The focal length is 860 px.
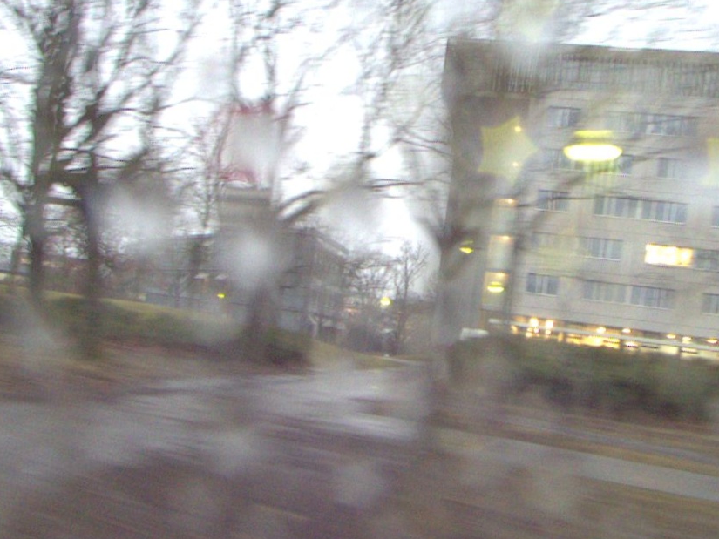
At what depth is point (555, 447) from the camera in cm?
1216

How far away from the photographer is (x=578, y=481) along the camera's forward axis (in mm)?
9138

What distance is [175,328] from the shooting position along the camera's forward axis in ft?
20.6

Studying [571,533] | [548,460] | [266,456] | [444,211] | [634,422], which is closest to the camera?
[444,211]

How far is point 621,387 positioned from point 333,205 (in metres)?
16.7

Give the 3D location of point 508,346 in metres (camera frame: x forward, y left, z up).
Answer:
(22.39, -3.89, -1.94)

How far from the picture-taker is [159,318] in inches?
247

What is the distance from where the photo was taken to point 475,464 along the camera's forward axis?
992cm

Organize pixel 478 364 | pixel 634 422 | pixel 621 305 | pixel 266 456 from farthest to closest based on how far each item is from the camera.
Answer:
pixel 621 305 → pixel 478 364 → pixel 634 422 → pixel 266 456

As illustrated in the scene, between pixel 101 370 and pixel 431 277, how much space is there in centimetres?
1118

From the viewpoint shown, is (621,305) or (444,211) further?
(621,305)

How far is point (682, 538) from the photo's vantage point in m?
6.76

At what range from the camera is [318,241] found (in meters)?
6.45

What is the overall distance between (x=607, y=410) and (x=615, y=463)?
1065cm

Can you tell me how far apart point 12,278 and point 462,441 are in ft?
88.8

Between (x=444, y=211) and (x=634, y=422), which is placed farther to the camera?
(x=634, y=422)

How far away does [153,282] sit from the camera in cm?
629

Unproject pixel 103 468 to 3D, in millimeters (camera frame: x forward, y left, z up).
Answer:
(7296, 2211, -1646)

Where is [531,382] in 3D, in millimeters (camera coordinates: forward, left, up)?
(21542, -4340, -2756)

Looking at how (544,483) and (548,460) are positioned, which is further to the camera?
(548,460)

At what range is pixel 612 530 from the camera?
6812 mm

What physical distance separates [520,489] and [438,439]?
256 cm

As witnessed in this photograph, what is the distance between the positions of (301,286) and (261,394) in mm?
825
